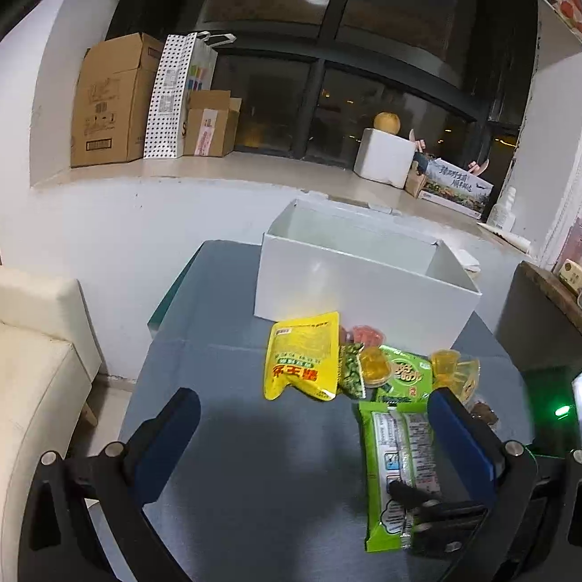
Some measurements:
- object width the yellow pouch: 82 mm
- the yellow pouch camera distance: 293 mm
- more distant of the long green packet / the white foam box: The white foam box
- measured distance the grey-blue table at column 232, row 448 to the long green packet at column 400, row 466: 151 mm
